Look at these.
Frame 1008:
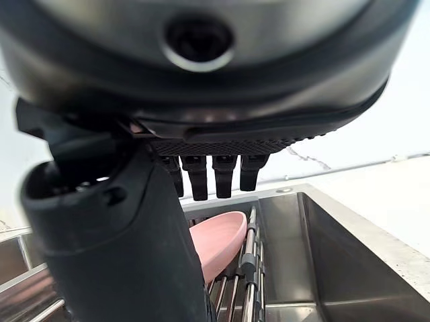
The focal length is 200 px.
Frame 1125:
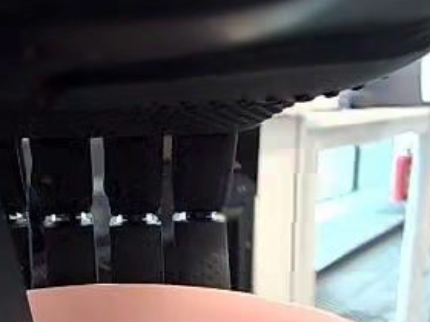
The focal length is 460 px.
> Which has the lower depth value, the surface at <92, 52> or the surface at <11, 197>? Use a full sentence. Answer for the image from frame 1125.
Looking at the surface at <92, 52> and the surface at <11, 197>, what sits nearer the lens is the surface at <92, 52>.
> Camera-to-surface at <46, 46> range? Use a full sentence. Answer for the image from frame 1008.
From the lens, the surface at <46, 46> is about 0.044 m away.
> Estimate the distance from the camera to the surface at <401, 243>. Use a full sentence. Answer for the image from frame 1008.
The distance between the camera and the surface at <401, 243> comes out to 0.134 m.
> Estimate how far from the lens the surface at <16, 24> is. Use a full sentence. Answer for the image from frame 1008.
The distance from the camera to the surface at <16, 24> is 0.040 m.
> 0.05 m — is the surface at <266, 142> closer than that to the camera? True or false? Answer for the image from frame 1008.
False.
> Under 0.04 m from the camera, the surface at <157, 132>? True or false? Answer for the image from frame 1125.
False.
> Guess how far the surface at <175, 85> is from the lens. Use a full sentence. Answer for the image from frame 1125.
The estimated depth of the surface at <175, 85> from the camera is 0.063 m.
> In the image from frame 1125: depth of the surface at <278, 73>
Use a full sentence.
The camera depth at the surface at <278, 73> is 0.065 m.
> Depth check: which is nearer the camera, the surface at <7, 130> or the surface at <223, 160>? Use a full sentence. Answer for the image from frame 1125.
Between the surface at <7, 130> and the surface at <223, 160>, the lens is nearest to the surface at <7, 130>.
